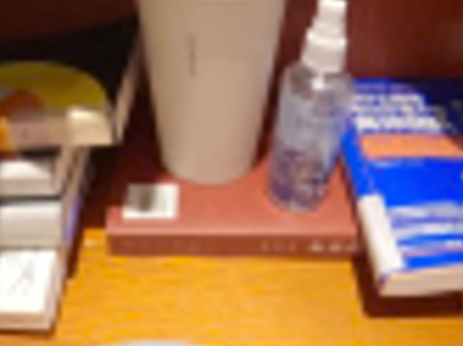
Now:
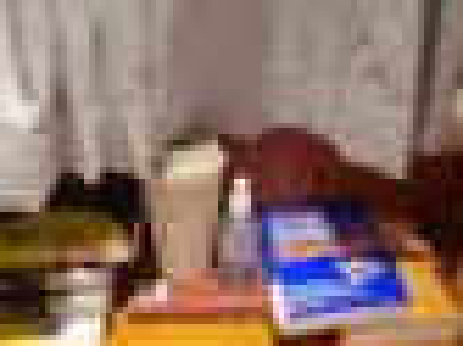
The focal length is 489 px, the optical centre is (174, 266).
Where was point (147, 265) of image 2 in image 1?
[143, 153]
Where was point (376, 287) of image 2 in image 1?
out of view
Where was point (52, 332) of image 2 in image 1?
out of view
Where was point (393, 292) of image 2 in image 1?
out of view
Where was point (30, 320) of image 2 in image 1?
out of view
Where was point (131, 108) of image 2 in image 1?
out of view
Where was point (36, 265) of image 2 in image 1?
out of view
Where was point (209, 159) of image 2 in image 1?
out of view
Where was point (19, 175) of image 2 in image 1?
out of view
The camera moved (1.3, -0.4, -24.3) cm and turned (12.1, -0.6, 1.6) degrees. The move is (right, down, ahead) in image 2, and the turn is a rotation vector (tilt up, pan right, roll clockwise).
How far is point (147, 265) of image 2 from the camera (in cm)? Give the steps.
Same point in image 1: (143, 153)
Lens distortion: small
Without the rotation = (143, 153) rotated by (-12.1, 0.6, -1.6) degrees = (147, 259)
Parallax in y = 259 − 265 = -6 px, too small to triangulate
Depth by eye ≈ 59.6 cm
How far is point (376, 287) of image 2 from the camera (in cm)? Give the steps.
Same point in image 1: out of view, so can't triangulate
Depth by eye ≈ 48.8 cm
